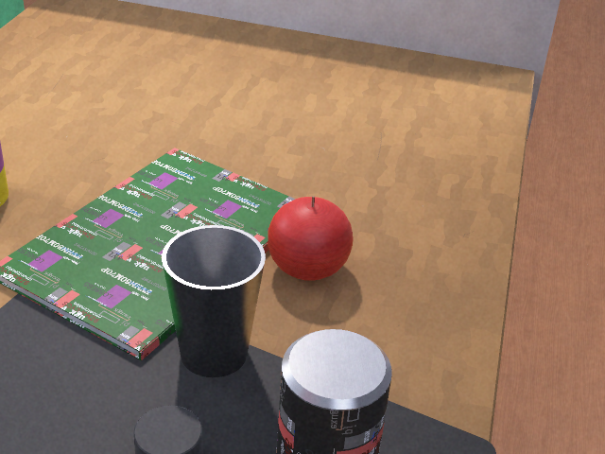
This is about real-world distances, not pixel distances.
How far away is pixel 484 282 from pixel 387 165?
0.643ft

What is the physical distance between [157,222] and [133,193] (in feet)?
0.171

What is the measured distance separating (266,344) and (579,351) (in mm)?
1467

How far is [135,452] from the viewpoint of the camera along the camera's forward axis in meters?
0.614

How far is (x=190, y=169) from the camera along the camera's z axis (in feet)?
2.956

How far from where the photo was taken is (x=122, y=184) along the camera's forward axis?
874mm

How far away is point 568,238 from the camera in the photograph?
2366mm

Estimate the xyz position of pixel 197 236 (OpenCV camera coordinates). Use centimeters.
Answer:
(-7.9, 0.7, 68.3)

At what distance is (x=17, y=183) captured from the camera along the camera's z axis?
34.82 inches

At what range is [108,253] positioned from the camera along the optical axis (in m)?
0.789

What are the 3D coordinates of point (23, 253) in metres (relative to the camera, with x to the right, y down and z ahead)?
(-0.238, 0.022, 0.784)

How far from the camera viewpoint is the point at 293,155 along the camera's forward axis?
952mm

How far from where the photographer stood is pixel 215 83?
106.7cm

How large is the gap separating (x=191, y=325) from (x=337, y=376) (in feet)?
0.527

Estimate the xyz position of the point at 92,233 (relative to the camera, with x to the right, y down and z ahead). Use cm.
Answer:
(-18.6, 0.5, 81.1)

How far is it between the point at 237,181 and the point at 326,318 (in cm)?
19.9

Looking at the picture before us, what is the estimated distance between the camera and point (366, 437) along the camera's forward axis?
0.542m

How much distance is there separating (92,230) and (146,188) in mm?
79
